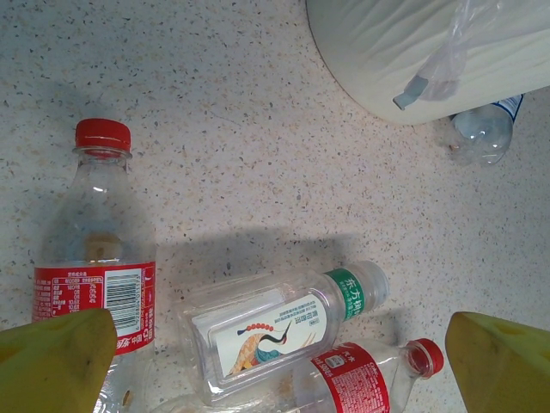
If the rule is 'grab the blue-labelled bottle at (483, 131) unless it is farther from the camera than the red-capped bottle at (99, 259)', should the blue-labelled bottle at (483, 131) be grabbed? -> no
Do you disagree or agree: the gripper isn't to the right of the blue-labelled bottle at (483, 131) in the wrist camera image. -> agree
Suppose a straight sweep across the picture passes the red-capped bottle at (99, 259) and then the blue-labelled bottle at (483, 131). Does it end on the left or right side? -> right
Imagine wiping the image blank with a sideways stroke beginning at the left border. Does the red-capped bottle at (99, 259) vanish ahead of the centre point? -> yes
